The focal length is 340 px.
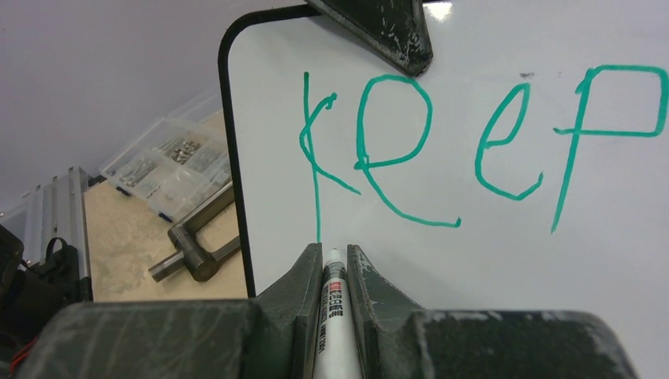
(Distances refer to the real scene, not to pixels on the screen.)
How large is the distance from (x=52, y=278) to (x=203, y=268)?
228 mm

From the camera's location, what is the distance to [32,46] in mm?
477

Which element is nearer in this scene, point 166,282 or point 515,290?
point 515,290

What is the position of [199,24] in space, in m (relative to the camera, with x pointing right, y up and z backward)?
(-0.237, 0.286, -0.571)

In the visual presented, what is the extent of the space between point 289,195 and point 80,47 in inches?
20.70

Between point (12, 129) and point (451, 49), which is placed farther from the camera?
point (12, 129)

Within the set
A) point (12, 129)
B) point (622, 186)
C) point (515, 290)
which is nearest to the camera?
point (622, 186)

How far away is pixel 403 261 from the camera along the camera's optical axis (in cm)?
18.3

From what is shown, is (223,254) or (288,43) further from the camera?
(223,254)

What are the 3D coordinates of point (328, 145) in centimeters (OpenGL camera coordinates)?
(-0.6, 2.5, -18.0)

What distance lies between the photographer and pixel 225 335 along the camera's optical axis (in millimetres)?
34

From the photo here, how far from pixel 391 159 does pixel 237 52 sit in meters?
0.099

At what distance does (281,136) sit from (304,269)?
3.82 inches

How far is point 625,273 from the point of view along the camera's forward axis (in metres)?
0.154

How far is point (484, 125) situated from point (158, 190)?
453mm

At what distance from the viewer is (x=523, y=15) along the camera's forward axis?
13.8cm

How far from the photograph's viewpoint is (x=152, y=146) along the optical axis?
54.7 centimetres

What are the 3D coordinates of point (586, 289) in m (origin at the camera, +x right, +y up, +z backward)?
(0.116, -0.045, -0.160)

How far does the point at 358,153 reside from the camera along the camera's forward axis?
6.97 inches

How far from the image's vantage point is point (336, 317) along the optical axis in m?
0.090

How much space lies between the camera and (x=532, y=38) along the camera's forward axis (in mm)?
140

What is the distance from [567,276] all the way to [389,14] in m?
0.146

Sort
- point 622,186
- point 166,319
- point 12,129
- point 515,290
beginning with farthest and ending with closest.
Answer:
point 12,129 → point 515,290 → point 622,186 → point 166,319
